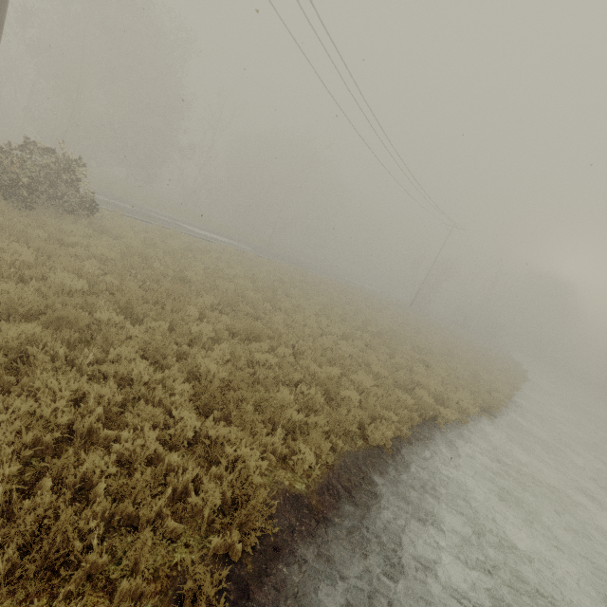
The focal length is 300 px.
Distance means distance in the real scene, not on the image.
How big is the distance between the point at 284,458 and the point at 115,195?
81.7ft

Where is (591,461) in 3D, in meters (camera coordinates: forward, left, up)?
(13.52, -12.83, -7.04)

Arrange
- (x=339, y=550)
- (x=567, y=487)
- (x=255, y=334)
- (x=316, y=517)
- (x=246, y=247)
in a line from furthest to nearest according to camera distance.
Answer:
(x=246, y=247) > (x=567, y=487) > (x=255, y=334) > (x=316, y=517) > (x=339, y=550)

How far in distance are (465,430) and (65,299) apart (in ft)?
40.3

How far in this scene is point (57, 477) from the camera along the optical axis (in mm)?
3406

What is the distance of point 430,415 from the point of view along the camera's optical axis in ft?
32.3

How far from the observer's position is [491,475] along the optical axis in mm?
8422

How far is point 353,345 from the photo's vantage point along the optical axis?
12852 mm

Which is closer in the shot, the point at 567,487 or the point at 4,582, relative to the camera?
the point at 4,582

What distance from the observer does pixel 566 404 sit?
83.2 ft

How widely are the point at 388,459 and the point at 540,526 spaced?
4200 millimetres

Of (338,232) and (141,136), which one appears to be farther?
(338,232)

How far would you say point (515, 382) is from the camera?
2117 centimetres

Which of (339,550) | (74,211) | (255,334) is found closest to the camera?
(339,550)

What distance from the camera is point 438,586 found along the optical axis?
4523 mm

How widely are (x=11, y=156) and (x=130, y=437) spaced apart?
11.9m

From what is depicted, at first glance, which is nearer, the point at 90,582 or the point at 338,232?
the point at 90,582

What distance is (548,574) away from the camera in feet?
19.3

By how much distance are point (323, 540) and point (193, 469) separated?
2094mm

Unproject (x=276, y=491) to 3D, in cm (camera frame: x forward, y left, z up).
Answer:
(468, 42, -290)
